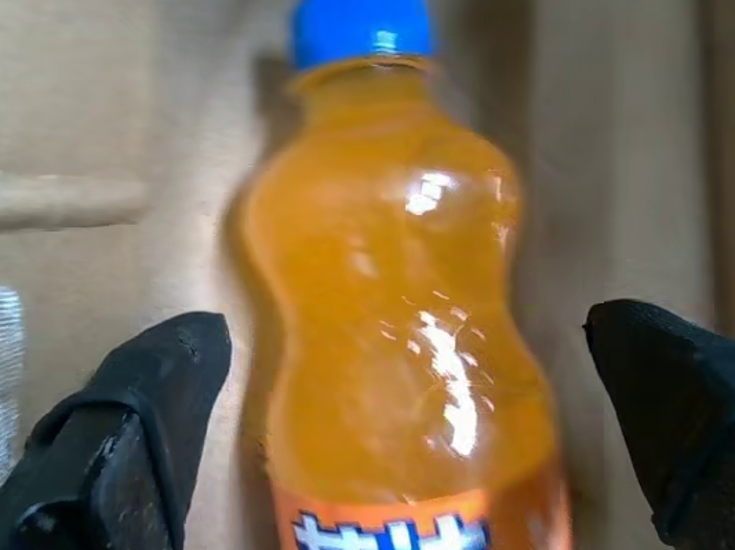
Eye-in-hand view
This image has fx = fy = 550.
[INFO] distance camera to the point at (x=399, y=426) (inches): 3.6
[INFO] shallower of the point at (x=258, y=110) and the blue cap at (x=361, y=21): blue cap at (x=361, y=21)
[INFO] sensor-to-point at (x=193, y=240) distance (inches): 4.8
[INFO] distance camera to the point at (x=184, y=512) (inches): 3.0
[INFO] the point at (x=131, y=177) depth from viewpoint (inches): 4.4
